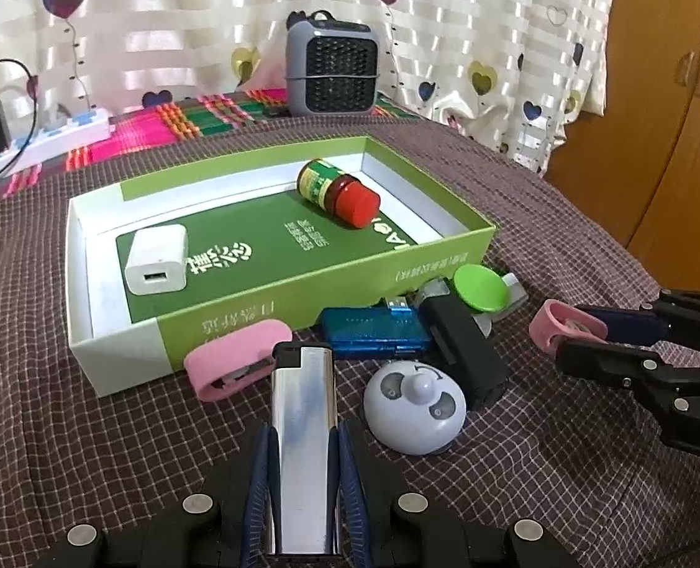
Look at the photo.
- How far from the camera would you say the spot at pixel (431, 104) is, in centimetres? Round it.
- about 73 centimetres
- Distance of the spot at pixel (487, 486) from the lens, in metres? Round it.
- about 0.14 metres
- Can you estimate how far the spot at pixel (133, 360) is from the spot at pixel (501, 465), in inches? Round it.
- about 7 inches
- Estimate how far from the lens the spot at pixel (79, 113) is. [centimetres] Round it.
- about 40 centimetres
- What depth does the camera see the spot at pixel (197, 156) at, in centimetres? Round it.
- about 33 centimetres
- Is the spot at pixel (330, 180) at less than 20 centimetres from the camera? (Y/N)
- N
